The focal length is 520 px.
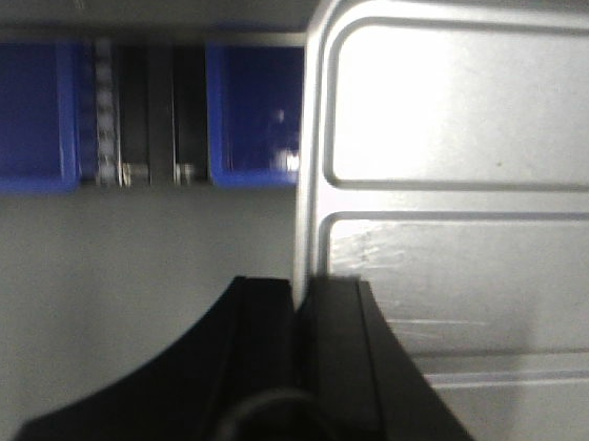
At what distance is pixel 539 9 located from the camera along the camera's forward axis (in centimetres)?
13.0

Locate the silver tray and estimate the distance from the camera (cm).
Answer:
[470,175], 13.6 cm

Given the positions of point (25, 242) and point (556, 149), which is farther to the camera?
point (25, 242)

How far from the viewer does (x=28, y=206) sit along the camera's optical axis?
0.947 m

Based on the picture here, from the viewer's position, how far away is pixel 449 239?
0.456 feet

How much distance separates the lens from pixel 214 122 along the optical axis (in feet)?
2.968

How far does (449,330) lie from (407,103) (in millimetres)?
63

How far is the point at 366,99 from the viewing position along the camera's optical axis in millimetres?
128

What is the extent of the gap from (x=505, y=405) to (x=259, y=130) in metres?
0.948

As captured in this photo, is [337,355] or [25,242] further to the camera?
[25,242]

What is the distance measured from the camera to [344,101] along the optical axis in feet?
0.419

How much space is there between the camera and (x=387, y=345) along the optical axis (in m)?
0.093

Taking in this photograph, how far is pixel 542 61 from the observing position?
0.134 m

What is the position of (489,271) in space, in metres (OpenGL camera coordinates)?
(0.053, -0.014, -0.143)

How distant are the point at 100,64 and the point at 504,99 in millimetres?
881

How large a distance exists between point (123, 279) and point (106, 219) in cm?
11.3

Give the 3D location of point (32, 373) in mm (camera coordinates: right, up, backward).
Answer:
(-459, -268, -925)
